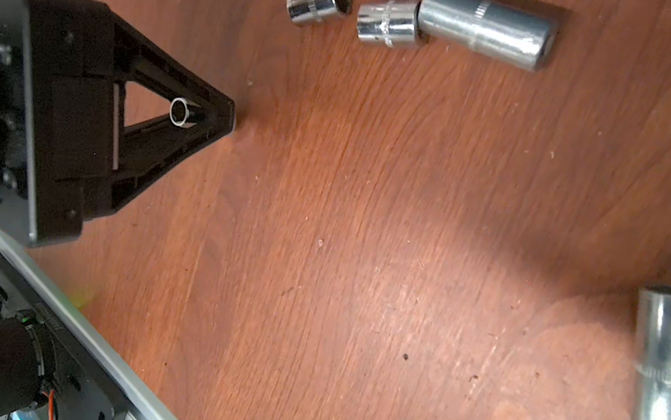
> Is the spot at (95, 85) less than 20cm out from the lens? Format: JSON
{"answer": true}
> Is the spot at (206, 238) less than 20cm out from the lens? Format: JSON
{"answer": false}
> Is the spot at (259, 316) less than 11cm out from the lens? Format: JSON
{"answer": false}
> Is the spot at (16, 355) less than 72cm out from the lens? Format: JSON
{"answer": true}
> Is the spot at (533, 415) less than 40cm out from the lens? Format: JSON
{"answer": true}
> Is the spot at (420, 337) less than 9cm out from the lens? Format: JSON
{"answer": false}
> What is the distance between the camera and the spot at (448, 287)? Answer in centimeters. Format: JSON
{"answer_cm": 17.3}
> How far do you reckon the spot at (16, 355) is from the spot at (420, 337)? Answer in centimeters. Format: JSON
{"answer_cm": 29.1}
